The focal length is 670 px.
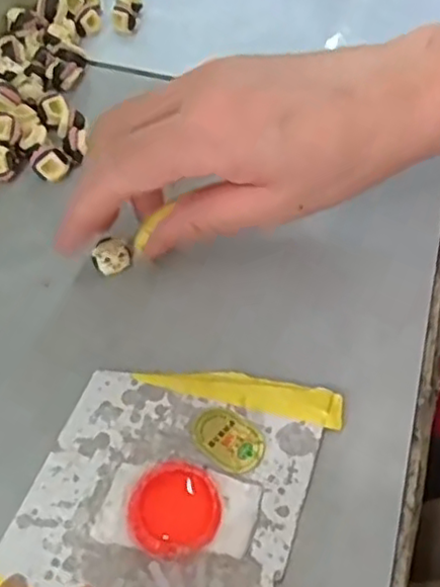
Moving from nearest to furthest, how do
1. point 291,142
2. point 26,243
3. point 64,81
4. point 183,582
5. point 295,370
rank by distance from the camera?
point 183,582, point 291,142, point 295,370, point 26,243, point 64,81

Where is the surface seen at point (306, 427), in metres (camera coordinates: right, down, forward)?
(0.032, 0.049, 0.245)

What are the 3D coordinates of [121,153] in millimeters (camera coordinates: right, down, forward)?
(-36, -51, 243)

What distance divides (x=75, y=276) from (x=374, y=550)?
0.159 metres

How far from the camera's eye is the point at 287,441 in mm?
243

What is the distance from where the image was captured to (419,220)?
12.48 inches

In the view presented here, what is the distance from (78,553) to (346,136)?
16.8 centimetres

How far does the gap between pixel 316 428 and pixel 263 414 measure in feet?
0.065

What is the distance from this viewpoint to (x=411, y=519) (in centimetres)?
23.7

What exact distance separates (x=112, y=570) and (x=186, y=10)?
13.31 inches

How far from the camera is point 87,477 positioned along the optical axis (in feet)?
0.778

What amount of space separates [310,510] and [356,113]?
0.457 ft

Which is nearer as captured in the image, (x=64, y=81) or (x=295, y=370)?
(x=295, y=370)

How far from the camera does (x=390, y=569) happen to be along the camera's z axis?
8.70 inches

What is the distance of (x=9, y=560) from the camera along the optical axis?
0.220m

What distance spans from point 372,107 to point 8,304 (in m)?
0.166

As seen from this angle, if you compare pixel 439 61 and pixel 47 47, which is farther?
pixel 47 47

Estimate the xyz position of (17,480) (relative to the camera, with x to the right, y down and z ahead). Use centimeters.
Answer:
(-7.0, 6.5, 23.8)

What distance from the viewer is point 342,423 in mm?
248

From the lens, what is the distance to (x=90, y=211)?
251 mm

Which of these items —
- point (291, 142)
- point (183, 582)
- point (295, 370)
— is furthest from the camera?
point (295, 370)

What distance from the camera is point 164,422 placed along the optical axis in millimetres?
249

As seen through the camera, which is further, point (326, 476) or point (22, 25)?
point (22, 25)
